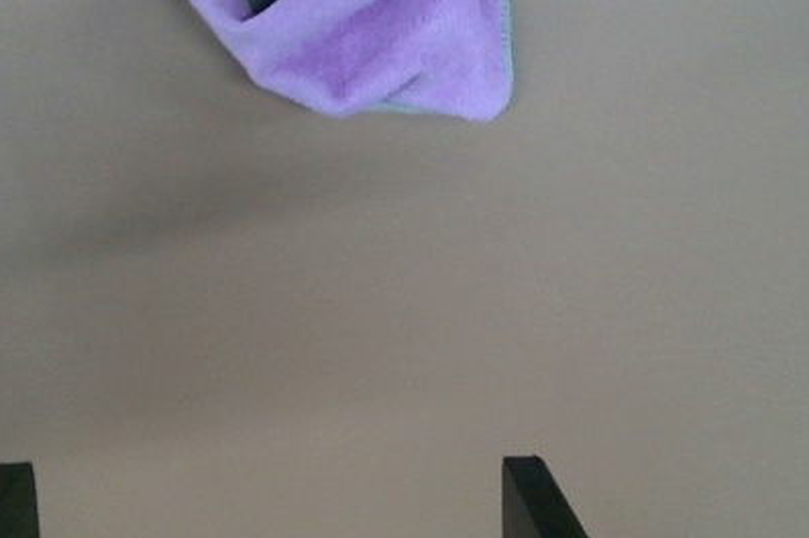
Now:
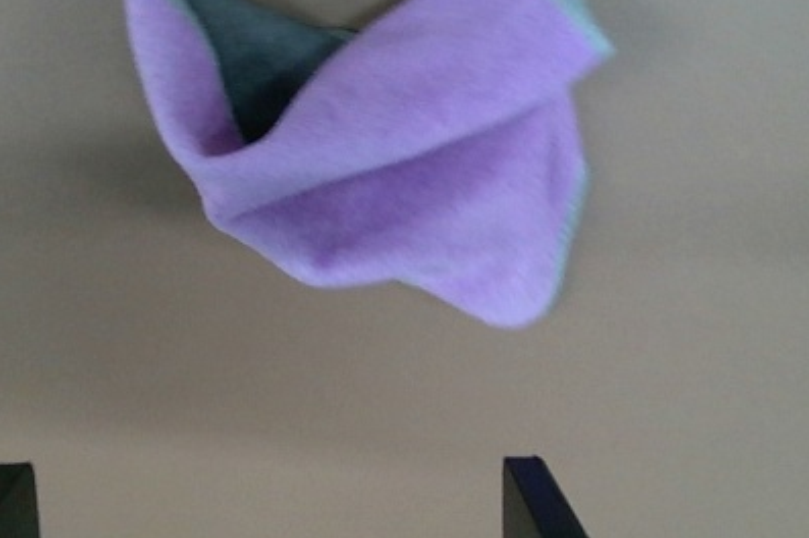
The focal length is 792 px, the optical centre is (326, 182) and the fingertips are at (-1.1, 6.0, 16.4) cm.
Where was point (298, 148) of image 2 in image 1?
out of view
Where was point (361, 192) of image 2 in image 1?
[352, 41]
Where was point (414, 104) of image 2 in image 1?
out of view
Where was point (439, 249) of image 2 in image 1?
[416, 60]
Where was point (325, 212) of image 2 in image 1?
[330, 60]
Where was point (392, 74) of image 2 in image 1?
out of view
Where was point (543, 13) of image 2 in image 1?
out of view
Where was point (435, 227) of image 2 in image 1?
[409, 44]
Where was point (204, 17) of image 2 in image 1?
out of view
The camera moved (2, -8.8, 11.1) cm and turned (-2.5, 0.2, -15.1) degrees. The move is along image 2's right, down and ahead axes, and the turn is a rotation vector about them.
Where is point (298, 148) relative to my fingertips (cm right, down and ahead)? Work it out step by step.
In image 1: out of view, so can't triangulate
Estimated depth ≈ 24.2 cm
Right of the camera = (x − centre x) × depth ÷ focal length = (298 − 326) × 24.2 ÷ 792 = -0.9 cm
Down from the camera = (y − centre y) × depth ÷ focal length = (148 − 182) × 24.2 ÷ 792 = -1.0 cm
From the fingertips = (right, down, depth) − fingertips = (-0.9, -1.0, 24.2) − (-1.1, 6.0, 16.4) = (0.2, -7.0, 7.8) cm
Would closing now pinch that exact spot? no
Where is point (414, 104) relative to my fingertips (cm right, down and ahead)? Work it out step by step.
In image 1: out of view, so can't triangulate
Estimated depth ≈ 24.8 cm
Right of the camera = (x − centre x) × depth ÷ focal length = (414 − 326) × 24.8 ÷ 792 = 2.8 cm
Down from the camera = (y − centre y) × depth ÷ focal length = (104 − 182) × 24.8 ÷ 792 = -2.4 cm
From the fingertips = (right, down, depth) − fingertips = (2.8, -2.4, 24.8) − (-1.1, 6.0, 16.4) = (3.9, -8.4, 8.4) cm
Would closing now pinch that exact spot? no
